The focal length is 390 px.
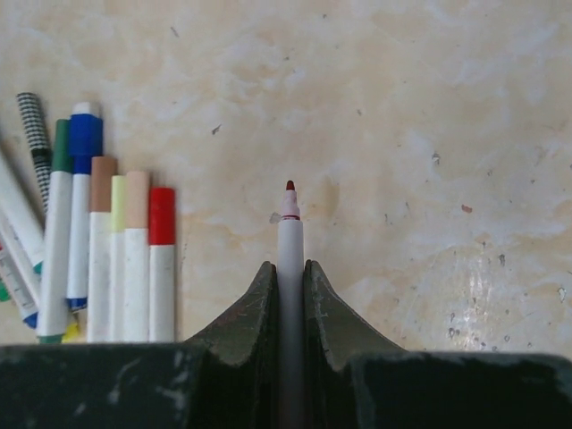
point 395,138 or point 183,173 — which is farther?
point 183,173

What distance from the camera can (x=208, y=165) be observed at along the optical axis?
8.28 inches

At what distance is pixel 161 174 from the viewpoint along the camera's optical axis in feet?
0.709

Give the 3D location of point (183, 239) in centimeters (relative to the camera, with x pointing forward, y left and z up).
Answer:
(21.2, 5.5, -1.4)

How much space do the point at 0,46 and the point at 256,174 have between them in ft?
0.600

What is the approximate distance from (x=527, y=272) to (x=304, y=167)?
0.118 metres

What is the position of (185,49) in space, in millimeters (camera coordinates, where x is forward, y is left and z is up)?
(216, 55, 91)

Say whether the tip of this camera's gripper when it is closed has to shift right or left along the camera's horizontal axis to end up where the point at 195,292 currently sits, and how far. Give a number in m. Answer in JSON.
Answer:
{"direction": "left", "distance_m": 0.052}

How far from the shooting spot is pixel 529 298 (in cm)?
17.2

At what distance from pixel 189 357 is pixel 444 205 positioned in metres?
0.172

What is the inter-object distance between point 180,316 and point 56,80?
0.515 feet

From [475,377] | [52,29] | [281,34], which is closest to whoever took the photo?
[475,377]

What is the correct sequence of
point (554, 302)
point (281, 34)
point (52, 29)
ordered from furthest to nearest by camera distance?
point (52, 29) → point (281, 34) → point (554, 302)

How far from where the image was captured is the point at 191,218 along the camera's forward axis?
0.693 ft

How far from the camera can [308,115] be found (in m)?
0.199

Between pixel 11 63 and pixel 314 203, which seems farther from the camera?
pixel 11 63

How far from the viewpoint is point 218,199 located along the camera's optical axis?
0.683 ft

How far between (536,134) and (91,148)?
0.227m

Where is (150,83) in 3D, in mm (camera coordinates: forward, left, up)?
(220, 76, 73)

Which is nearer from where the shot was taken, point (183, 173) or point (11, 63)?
point (183, 173)

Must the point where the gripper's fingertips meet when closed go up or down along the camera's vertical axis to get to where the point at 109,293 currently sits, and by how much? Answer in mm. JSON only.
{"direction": "down", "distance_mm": 21}

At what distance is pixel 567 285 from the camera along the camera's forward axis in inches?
6.65

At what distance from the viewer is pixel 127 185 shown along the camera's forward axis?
211 mm

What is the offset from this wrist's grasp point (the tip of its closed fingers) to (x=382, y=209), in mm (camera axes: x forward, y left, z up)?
(40, -44, 24)

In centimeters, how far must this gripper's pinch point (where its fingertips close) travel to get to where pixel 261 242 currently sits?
5.6

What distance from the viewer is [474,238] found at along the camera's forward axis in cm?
17.9

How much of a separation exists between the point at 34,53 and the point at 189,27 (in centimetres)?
10.0
